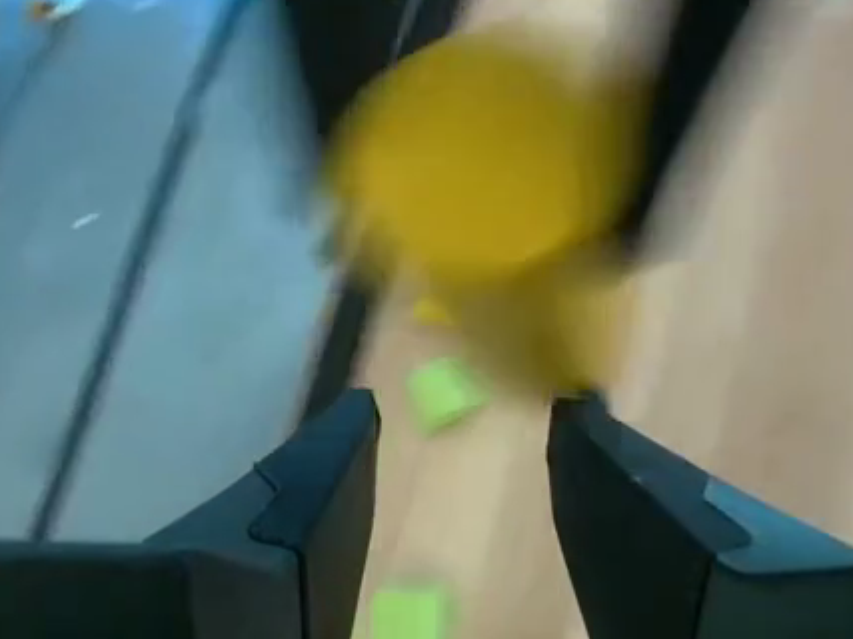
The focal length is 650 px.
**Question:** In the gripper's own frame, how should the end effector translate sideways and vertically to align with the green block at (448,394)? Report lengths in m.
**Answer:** 0.012 meters right / 0.099 meters down

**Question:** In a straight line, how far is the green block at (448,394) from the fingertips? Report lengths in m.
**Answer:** 0.225 meters

